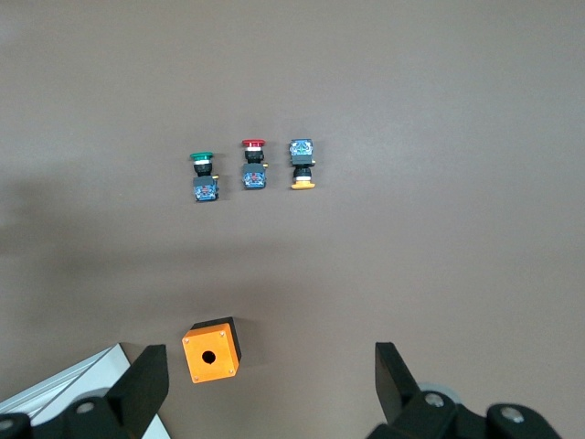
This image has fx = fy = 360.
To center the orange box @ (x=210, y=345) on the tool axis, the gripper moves 0.12 metres left and 0.18 metres down.
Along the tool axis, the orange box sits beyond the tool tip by 0.38 metres.
